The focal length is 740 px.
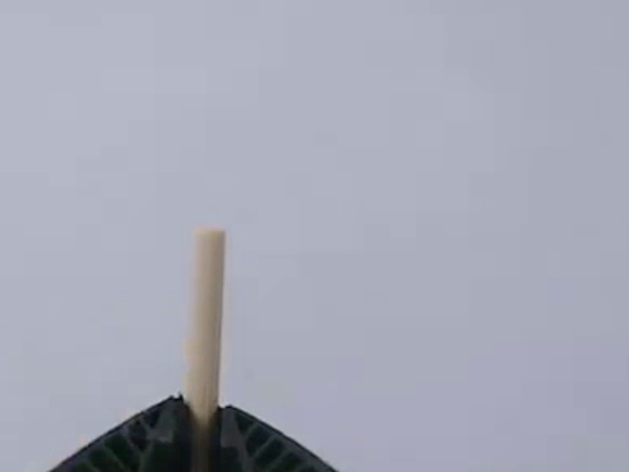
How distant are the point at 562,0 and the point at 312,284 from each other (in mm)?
160

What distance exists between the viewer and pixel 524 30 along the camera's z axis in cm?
32.5

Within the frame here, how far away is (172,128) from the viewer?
368mm

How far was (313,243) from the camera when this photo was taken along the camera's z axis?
13.85 inches

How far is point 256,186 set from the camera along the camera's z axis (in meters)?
0.358

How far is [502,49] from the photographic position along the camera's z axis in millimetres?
328

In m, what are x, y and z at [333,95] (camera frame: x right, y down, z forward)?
(0.008, -0.064, 0.347)

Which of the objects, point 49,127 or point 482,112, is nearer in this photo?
point 482,112

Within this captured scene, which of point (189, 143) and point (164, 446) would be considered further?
point (189, 143)

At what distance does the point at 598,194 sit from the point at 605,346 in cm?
6.3

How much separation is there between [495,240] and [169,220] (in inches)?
6.20

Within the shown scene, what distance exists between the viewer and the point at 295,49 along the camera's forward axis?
1.148ft

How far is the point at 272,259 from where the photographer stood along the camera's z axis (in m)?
0.357

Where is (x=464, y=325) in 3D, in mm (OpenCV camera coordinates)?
(66, 40, 334)

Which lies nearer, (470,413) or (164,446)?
(164,446)

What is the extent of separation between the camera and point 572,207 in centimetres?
32.2

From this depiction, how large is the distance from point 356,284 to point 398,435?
72 millimetres

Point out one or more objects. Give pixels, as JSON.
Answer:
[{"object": "chopstick", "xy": [207, 310]}]
